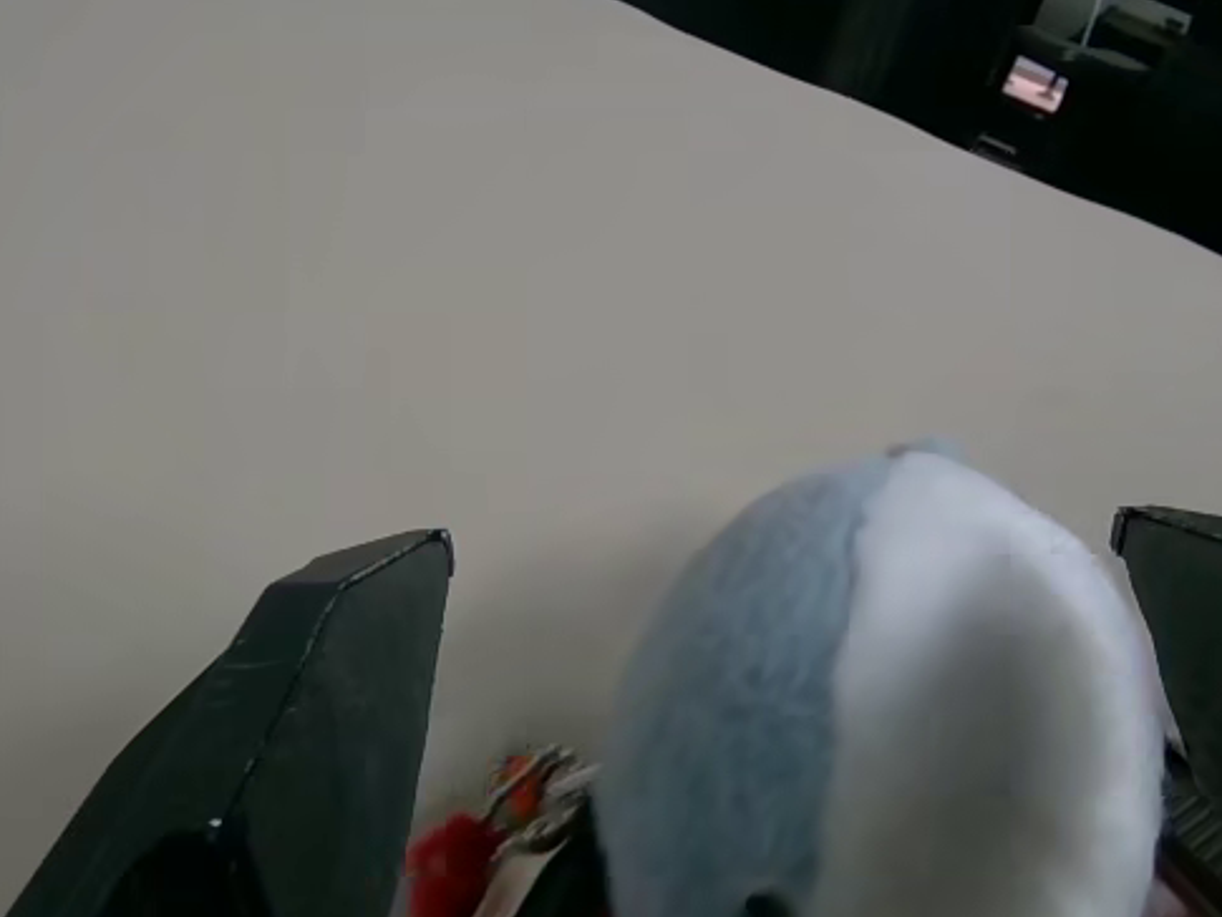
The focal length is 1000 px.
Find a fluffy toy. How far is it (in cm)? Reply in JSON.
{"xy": [885, 749], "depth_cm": 9.2}
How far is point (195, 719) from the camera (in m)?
0.07
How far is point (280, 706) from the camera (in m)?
0.07
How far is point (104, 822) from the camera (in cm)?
6.0
